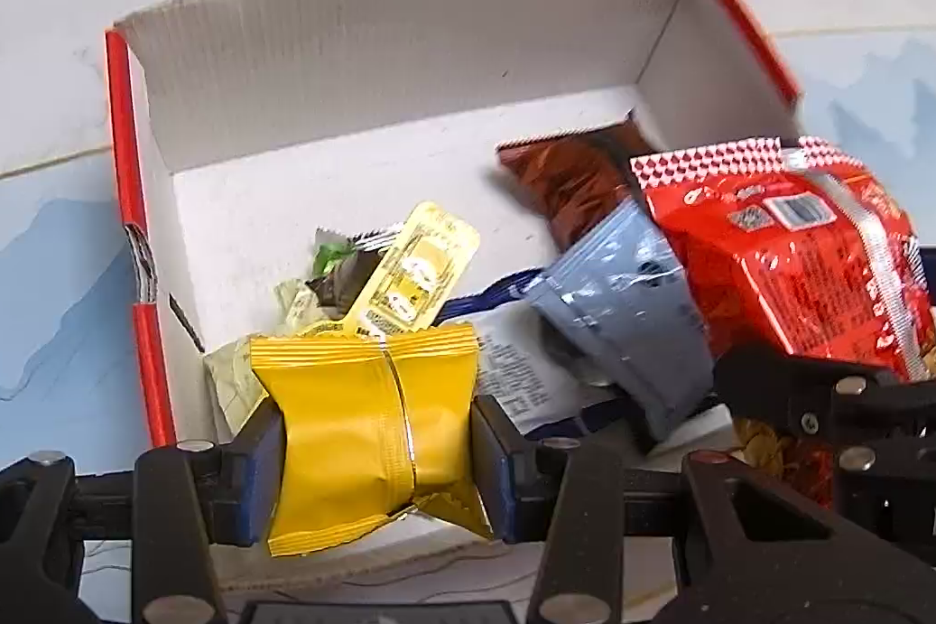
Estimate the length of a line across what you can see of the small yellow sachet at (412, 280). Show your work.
Real span: about 2.6 cm
Opposite edges: (381, 261), (444, 301)
Apparent span = sqrt((444 - 381)^2 + (301 - 261)^2) = 75 px
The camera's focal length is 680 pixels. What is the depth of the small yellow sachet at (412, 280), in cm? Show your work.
Distance = focal length * real span / apparent span = 680 * 2.6 / 75 = 23.6 cm
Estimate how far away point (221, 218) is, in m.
0.328
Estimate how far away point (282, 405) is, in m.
0.146
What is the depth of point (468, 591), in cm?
25.9
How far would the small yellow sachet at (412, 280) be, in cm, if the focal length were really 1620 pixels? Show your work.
Distance = focal length * real span / apparent span = 1620 * 2.6 / 75 = 56.2 cm
